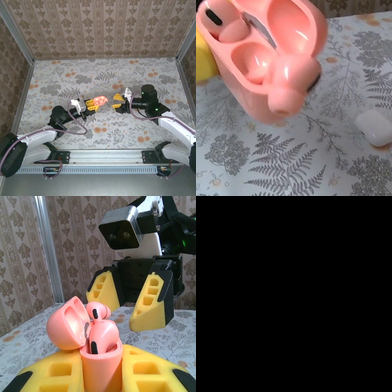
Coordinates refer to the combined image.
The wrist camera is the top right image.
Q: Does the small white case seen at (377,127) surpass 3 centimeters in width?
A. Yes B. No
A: A. Yes
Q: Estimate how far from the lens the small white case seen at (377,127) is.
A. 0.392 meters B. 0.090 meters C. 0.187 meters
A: A. 0.392 meters
